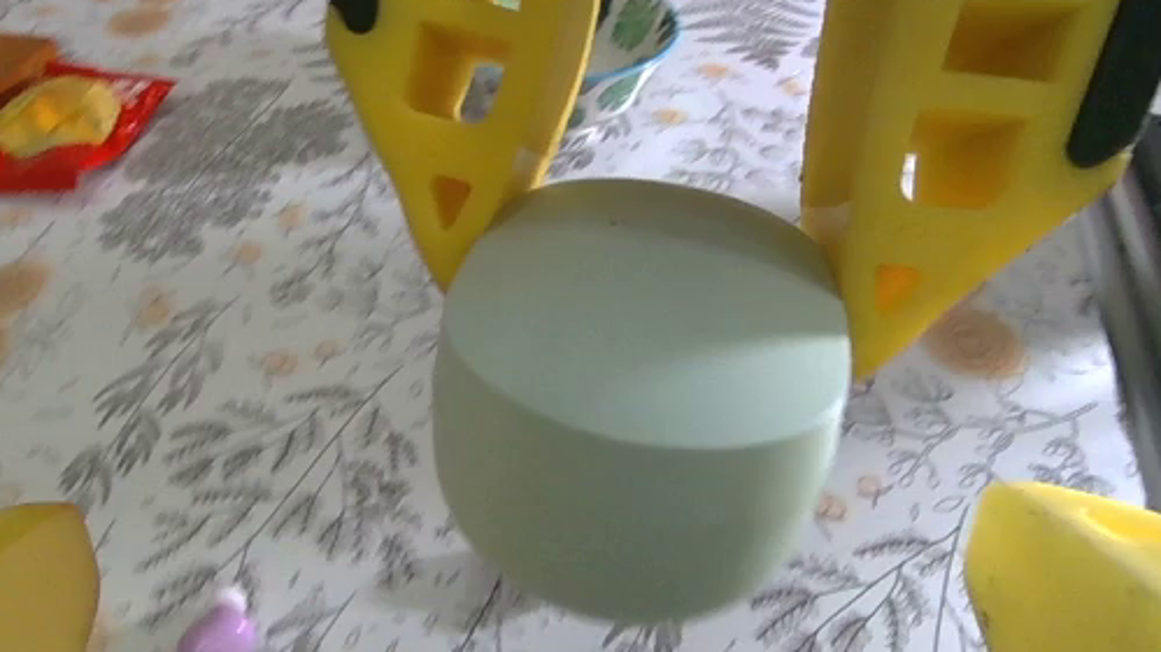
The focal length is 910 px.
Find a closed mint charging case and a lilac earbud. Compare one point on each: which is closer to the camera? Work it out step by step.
Closed mint charging case: at (643, 417), depth ≈ 7.3 cm
Lilac earbud: at (217, 636), depth ≈ 25.2 cm
Depths: 7.3 < 25.2
Answer: closed mint charging case
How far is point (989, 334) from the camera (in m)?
0.359
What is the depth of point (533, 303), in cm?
8.7
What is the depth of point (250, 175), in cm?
44.4
